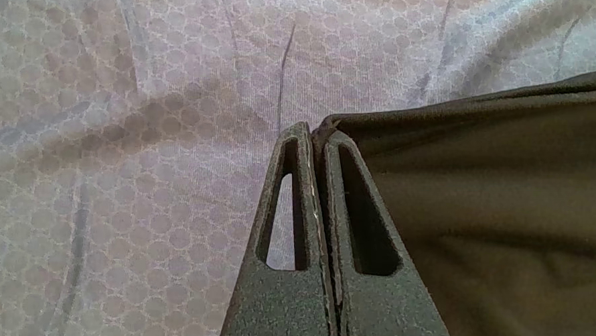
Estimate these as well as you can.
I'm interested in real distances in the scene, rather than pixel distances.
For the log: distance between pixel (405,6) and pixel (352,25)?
Roughly 2.9 centimetres in a straight line.
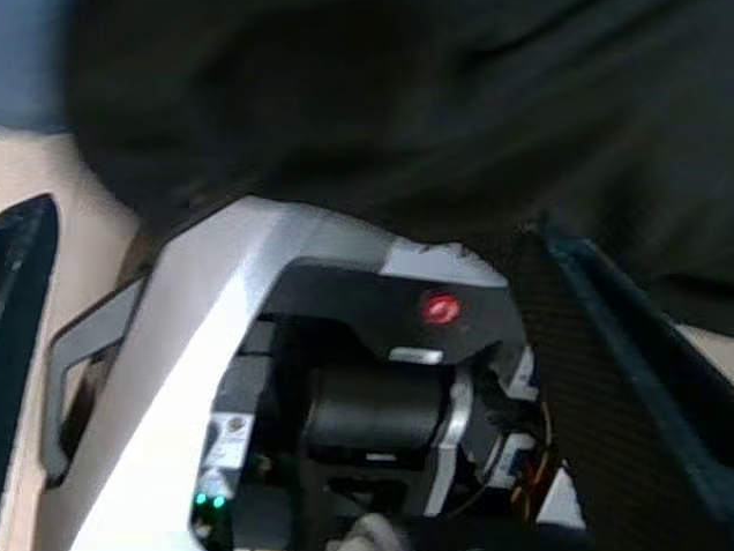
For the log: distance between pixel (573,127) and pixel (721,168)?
Roughly 4.8 centimetres in a straight line.
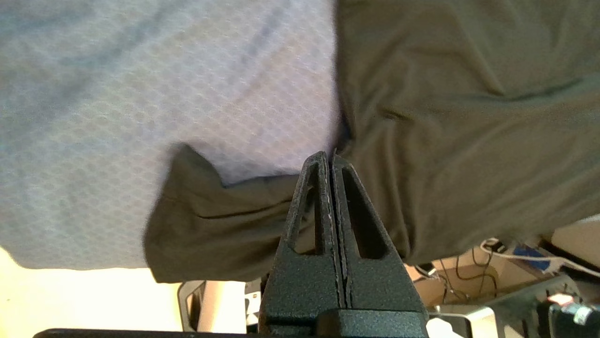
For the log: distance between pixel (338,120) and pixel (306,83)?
Roughly 4.1 centimetres in a straight line.
